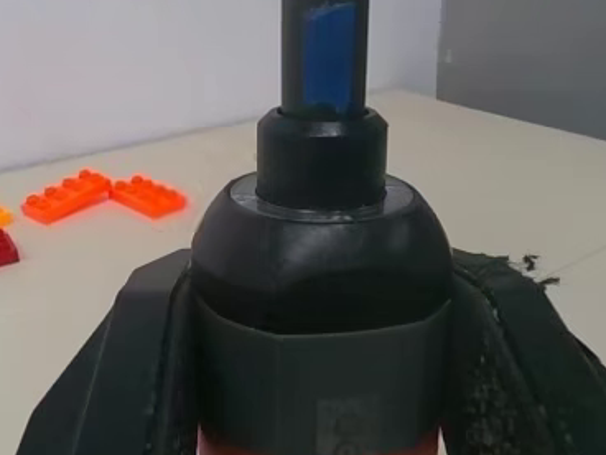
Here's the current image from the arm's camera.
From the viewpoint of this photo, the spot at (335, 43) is 2.9 inches away.
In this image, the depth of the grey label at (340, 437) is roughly 3.1 inches.
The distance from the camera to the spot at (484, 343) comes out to 2.9 inches.
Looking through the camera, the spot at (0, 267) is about 15.8 inches away.
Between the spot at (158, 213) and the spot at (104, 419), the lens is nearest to the spot at (104, 419).
